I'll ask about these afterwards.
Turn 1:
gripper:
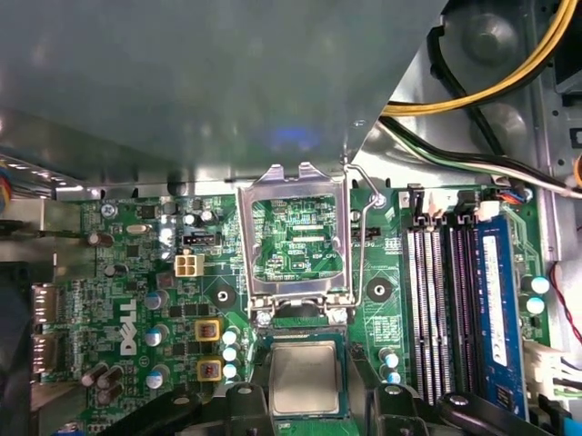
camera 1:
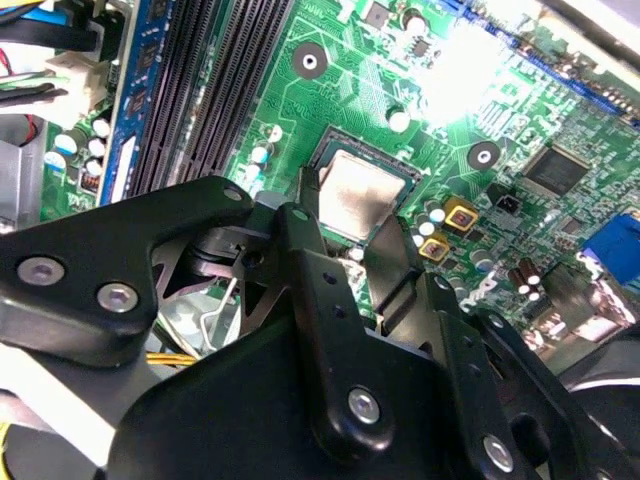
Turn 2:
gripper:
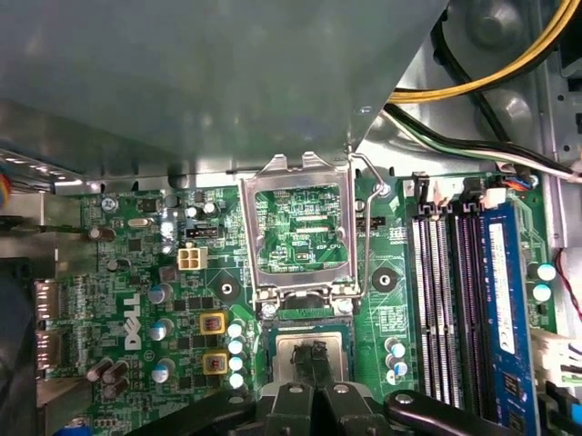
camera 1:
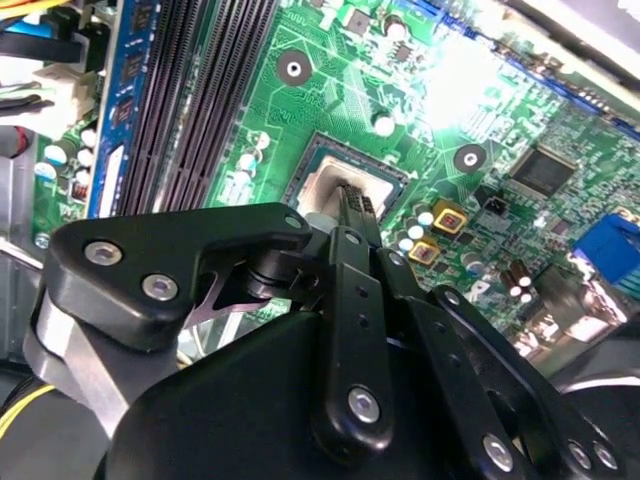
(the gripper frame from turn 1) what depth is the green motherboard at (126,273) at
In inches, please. approximately 6.9 inches
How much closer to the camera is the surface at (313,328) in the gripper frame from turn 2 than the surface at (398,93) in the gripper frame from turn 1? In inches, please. 1.0 inches
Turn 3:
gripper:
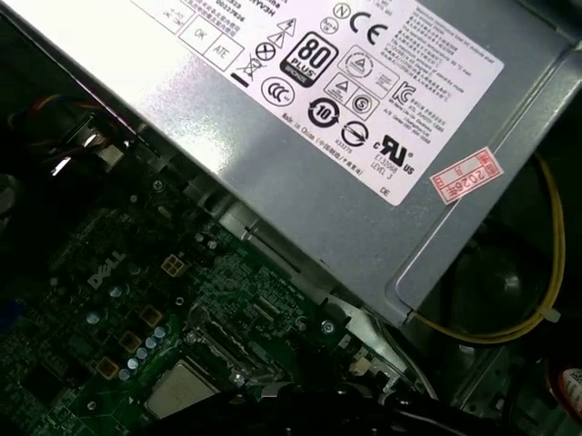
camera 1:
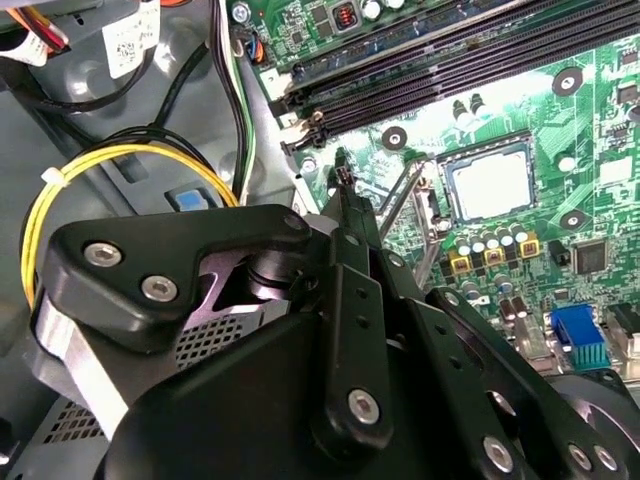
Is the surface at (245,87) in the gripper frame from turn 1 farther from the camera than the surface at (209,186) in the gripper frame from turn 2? no
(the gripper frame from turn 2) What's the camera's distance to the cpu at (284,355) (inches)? approximately 6.5 inches
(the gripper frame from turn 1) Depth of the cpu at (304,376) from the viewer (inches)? approximately 6.4 inches
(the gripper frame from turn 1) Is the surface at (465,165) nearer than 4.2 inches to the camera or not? no
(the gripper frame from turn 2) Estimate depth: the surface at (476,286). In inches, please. approximately 6.5 inches
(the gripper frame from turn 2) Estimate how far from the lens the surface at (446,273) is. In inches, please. approximately 6.6 inches
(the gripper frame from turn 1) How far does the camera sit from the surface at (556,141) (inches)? approximately 7.2 inches
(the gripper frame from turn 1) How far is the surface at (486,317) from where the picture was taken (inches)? approximately 6.2 inches
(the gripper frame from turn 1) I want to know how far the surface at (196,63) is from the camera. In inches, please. approximately 2.9 inches
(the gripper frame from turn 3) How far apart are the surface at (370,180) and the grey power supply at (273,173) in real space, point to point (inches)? approximately 0.8 inches
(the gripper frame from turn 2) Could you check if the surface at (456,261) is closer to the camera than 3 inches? no
